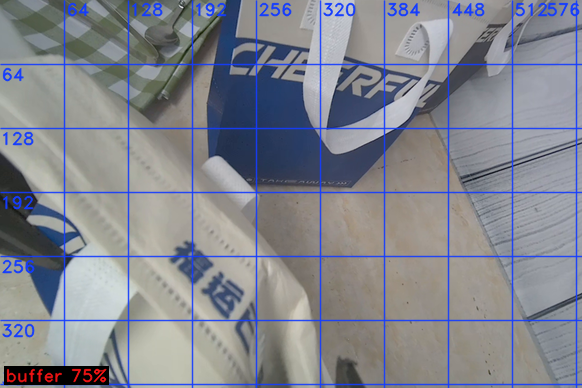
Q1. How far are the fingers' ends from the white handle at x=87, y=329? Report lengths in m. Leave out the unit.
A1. 0.084

